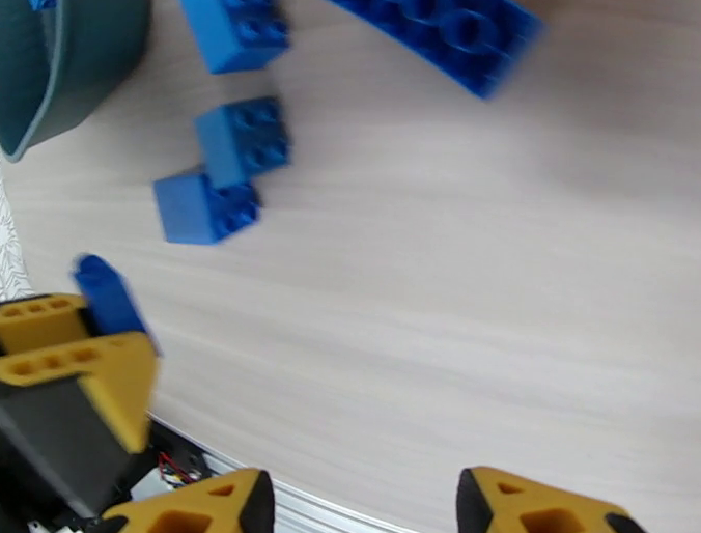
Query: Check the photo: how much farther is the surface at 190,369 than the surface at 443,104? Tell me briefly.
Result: I'd say 0.159 meters.
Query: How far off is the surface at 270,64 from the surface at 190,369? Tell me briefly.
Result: About 0.225 meters.
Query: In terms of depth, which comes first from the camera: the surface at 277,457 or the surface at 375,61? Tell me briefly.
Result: The surface at 375,61 is closest.
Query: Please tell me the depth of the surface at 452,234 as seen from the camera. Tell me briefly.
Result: 0.163 meters or so.
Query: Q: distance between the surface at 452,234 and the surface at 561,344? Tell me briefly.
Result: Around 0.062 meters, point to point.
